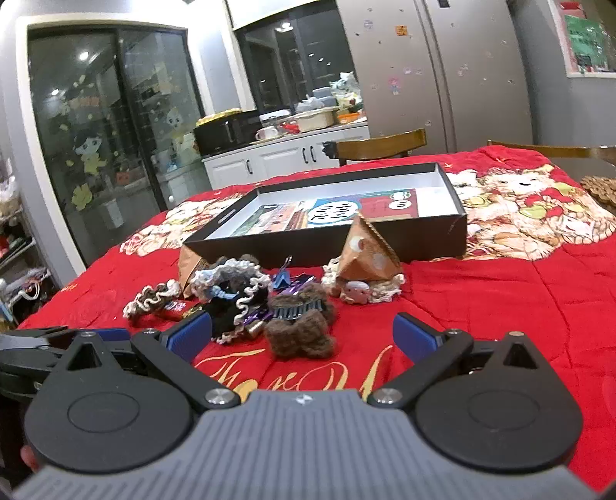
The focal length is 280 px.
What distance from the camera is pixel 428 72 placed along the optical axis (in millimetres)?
1151

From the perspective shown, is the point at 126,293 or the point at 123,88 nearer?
the point at 126,293

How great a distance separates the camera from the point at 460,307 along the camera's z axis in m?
0.18

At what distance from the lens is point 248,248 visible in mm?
309

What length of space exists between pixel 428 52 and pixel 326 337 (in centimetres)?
149.7

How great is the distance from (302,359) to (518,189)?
386 millimetres

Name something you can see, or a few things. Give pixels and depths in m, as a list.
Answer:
- black scrunchie (235, 308): 0.222 m
- brown fuzzy bow clip (300, 339): 0.177 m
- brown pyramid packet (365, 250): 0.213 m
- red quilt (519, 292): 0.175 m
- open black box (454, 231): 0.230 m

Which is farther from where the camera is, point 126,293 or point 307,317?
point 126,293

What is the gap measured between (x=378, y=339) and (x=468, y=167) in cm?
42.3

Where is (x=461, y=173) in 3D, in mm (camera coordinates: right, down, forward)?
(277, -126, 445)

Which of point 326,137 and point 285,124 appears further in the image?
point 285,124

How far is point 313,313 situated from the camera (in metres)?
0.18

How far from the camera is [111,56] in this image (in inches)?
54.12

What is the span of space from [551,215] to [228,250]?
0.39 metres

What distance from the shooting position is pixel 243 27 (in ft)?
6.52

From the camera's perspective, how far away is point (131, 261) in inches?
18.01

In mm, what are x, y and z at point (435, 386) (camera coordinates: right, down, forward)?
(31, 33, 56)

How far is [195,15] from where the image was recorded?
76.65 inches
